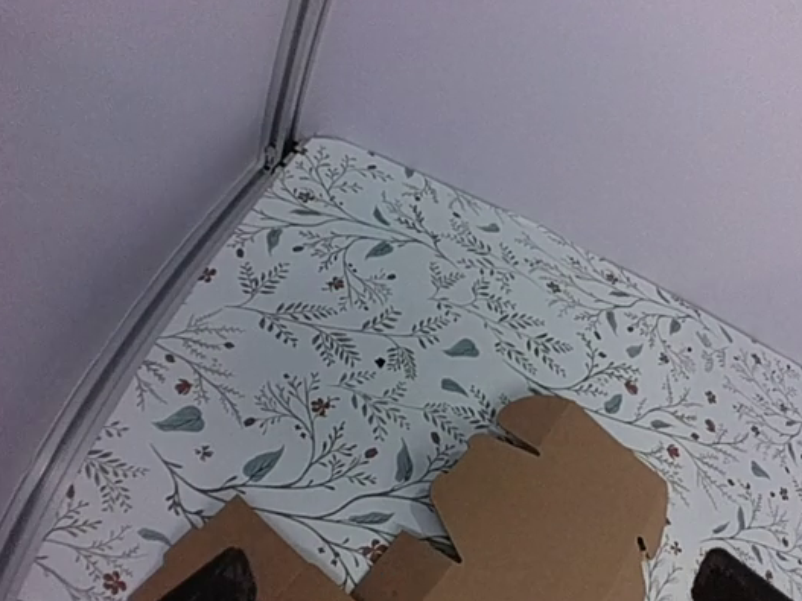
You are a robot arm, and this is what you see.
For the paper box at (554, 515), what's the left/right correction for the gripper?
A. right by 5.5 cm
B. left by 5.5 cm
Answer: A
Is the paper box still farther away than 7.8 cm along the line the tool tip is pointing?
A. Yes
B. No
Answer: A
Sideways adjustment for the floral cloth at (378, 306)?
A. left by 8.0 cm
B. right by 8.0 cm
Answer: A
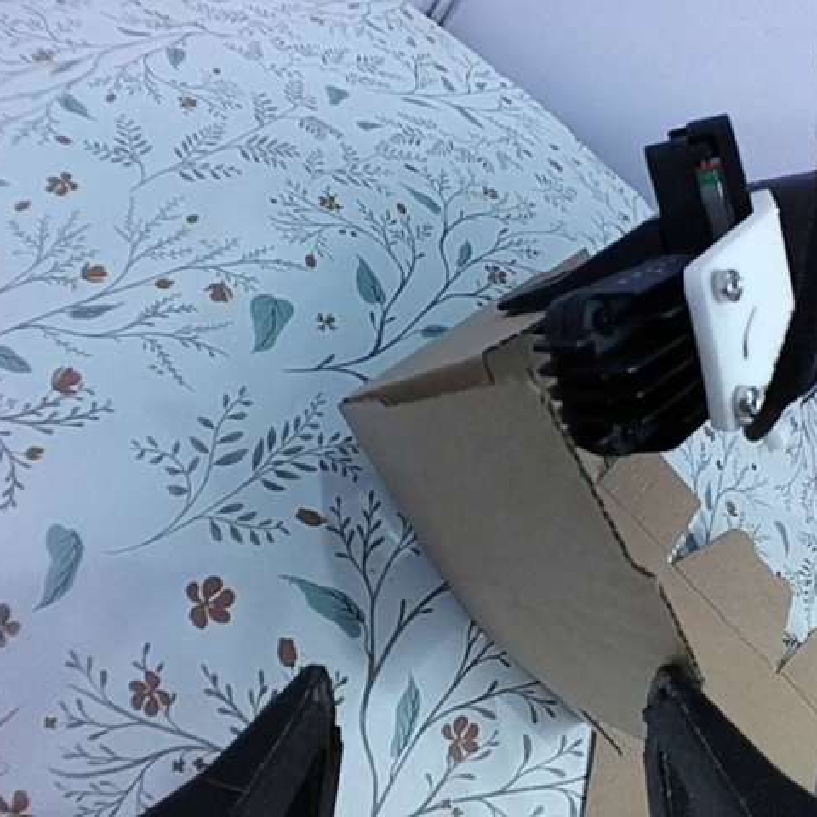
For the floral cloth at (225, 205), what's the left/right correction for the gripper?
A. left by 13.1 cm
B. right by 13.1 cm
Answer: A
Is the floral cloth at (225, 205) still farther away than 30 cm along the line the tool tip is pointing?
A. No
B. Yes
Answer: A
